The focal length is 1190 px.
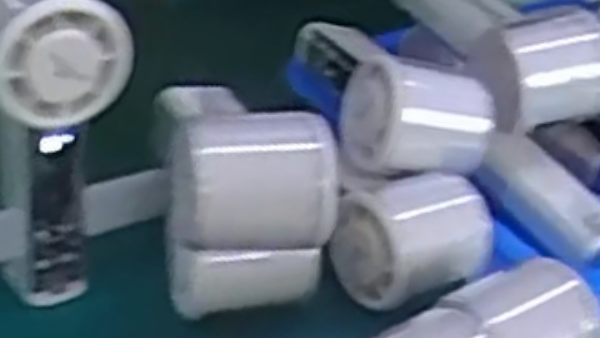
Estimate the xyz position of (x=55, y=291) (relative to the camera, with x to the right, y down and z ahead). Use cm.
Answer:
(-11.1, 5.6, 55.3)

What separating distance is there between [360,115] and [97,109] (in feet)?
0.438

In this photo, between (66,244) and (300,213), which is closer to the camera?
(300,213)

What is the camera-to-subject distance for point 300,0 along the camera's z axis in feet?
3.634

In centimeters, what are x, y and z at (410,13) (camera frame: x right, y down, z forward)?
(6.7, -9.5, 73.1)

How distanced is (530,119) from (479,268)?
97mm

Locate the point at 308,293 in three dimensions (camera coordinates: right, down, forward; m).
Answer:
(0.004, 0.057, 0.546)

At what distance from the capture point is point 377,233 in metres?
0.542

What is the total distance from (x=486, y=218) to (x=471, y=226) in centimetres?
1.1

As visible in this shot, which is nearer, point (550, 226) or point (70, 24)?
point (70, 24)

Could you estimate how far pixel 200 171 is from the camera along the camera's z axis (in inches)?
19.03

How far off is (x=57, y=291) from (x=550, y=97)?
0.268 metres

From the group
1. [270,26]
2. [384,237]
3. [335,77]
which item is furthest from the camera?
[270,26]

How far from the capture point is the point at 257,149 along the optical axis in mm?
490

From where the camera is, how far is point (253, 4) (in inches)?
41.83

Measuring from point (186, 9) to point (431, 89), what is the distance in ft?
1.574

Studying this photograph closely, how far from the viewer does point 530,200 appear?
60.2 centimetres

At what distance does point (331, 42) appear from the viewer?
67.3 cm

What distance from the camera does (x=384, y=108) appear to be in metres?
0.574

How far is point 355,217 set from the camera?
0.555 meters

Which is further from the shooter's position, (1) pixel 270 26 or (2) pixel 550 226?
(1) pixel 270 26

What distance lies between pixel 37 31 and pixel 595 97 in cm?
30.5

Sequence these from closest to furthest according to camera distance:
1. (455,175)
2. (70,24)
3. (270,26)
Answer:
(70,24)
(455,175)
(270,26)
